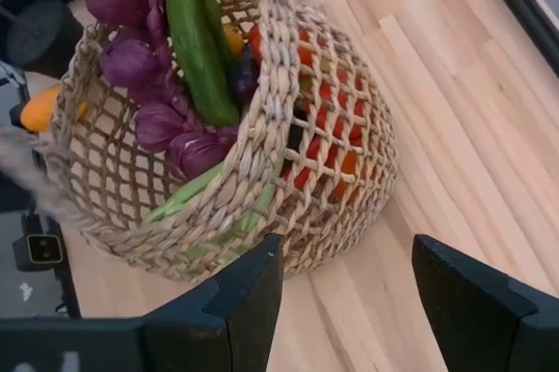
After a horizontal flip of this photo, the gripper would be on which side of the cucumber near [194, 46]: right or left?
left

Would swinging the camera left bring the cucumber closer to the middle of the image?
yes

